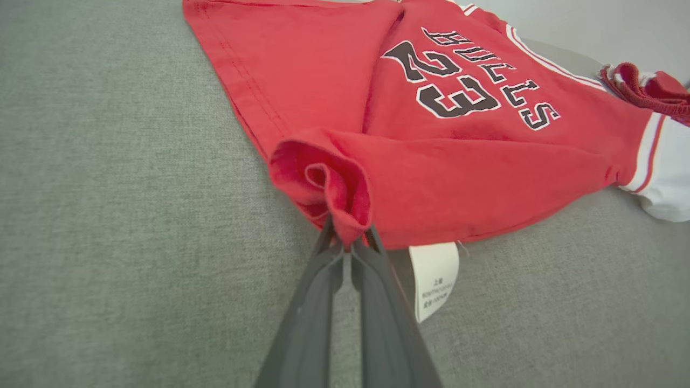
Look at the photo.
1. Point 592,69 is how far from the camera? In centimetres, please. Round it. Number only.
37
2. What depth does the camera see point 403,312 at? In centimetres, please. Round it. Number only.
6
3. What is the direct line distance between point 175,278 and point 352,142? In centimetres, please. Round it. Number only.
9
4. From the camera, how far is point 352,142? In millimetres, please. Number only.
116
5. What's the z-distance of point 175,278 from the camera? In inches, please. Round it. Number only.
4
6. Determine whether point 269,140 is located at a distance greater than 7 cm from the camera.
yes
